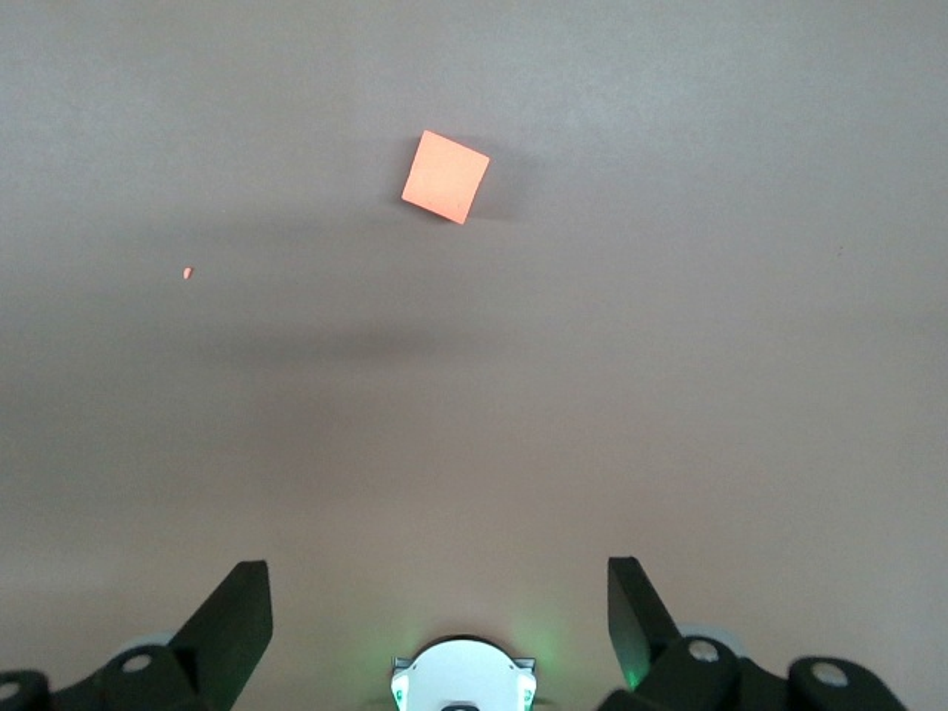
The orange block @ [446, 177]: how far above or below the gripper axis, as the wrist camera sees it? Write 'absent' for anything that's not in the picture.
Up 17.6 cm.

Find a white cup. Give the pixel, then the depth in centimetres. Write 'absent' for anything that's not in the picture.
absent

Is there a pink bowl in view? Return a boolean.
False

